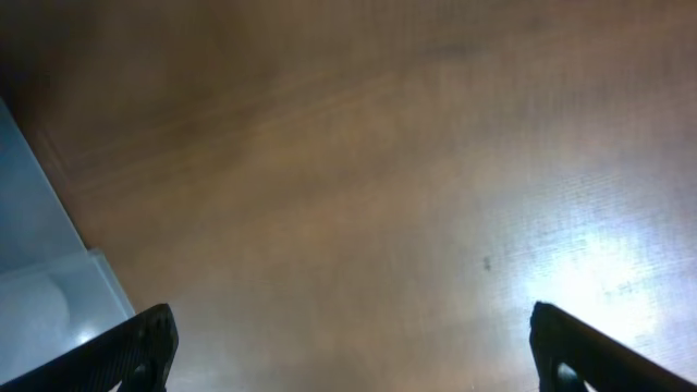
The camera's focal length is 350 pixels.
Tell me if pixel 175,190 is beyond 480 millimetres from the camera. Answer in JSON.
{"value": false}
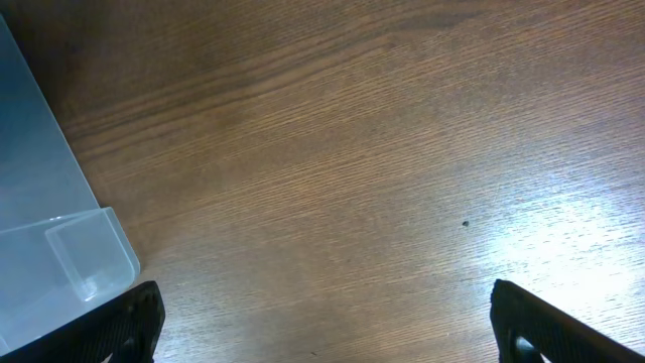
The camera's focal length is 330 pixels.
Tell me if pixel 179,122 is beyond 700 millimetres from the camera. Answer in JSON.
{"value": false}
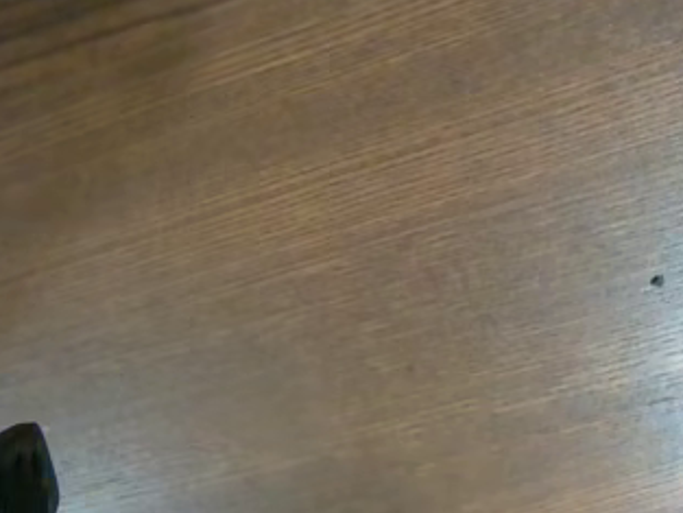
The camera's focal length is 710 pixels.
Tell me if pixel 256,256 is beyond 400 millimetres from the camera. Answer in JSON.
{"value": false}
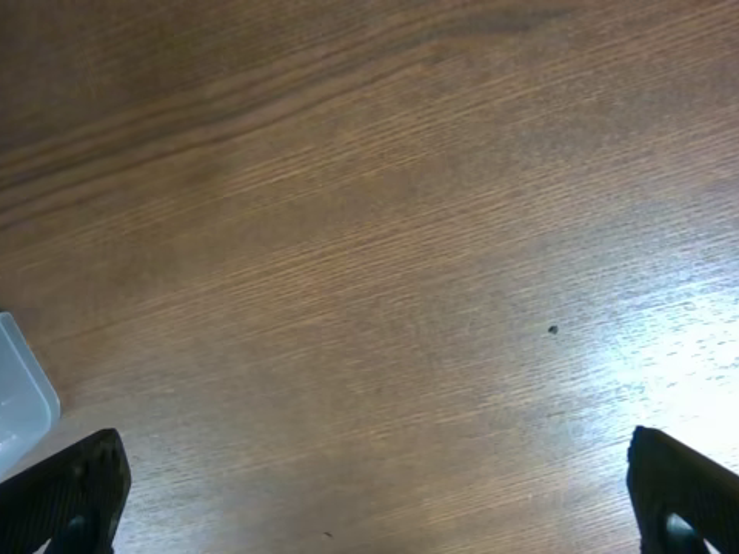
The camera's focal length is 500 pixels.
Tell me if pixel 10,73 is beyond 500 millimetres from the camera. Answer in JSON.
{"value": false}
